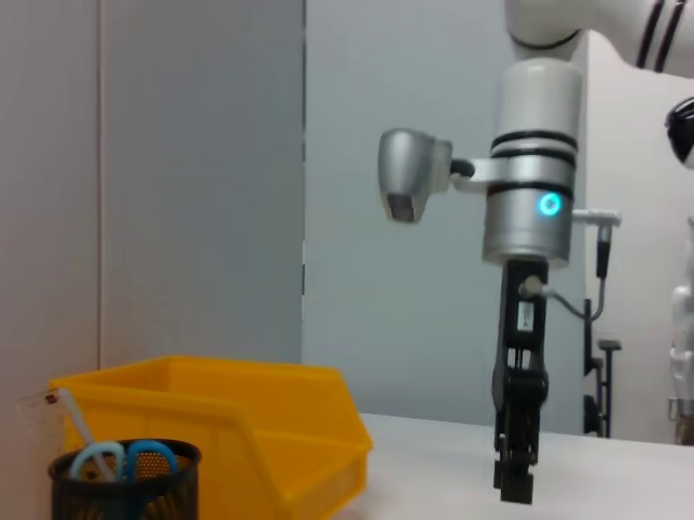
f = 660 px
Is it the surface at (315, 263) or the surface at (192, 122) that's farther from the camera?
surface at (315, 263)
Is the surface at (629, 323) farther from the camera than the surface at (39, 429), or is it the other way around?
surface at (629, 323)
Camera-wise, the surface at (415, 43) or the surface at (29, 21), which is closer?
surface at (29, 21)
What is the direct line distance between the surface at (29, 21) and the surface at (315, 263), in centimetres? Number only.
52.8
